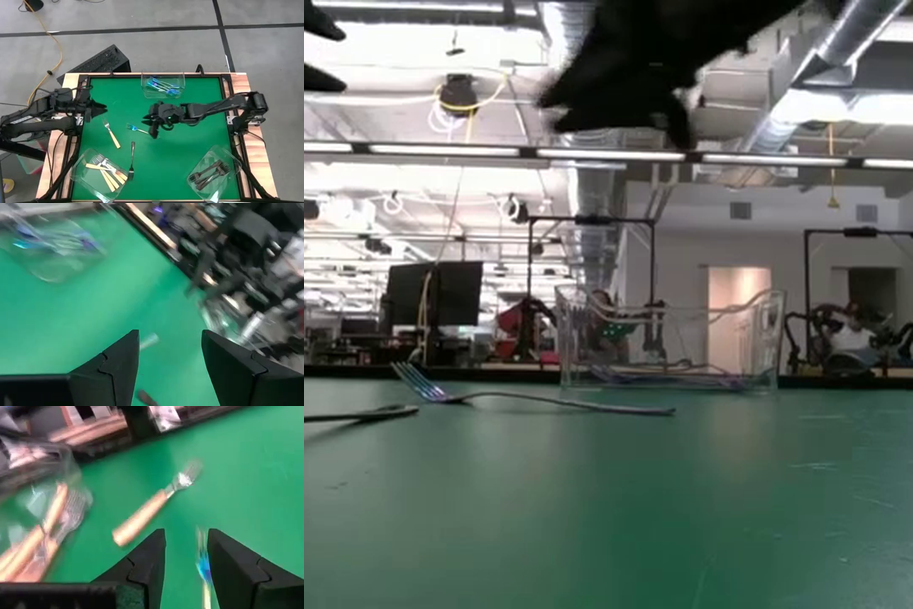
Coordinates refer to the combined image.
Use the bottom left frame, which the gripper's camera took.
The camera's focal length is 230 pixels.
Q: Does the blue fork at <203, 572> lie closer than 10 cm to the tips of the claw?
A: no
